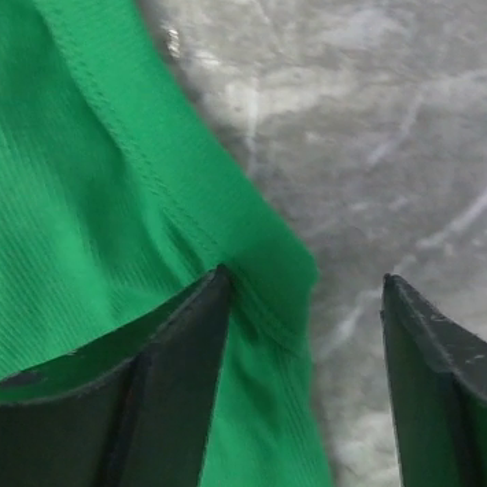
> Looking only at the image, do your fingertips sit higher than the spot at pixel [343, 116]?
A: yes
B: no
B
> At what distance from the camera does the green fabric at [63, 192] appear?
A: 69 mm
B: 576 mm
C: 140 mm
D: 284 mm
C
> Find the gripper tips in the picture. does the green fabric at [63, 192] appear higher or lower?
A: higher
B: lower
A
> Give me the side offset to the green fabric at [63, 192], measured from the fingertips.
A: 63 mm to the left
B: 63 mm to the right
A
